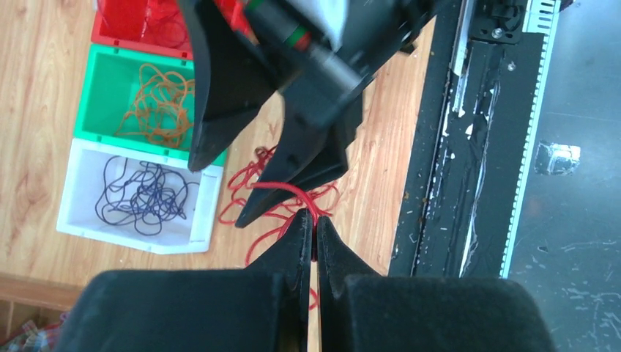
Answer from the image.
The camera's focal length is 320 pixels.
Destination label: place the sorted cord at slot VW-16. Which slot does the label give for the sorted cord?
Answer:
Slot VW-16
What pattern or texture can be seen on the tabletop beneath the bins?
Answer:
The tabletop has a light brown wood grain.
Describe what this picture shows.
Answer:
A black robot gripper holds a red cord above a wooden table, beside colored bins that contain tangled cords.
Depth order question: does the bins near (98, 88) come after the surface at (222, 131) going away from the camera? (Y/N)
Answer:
Y
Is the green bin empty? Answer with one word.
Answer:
No
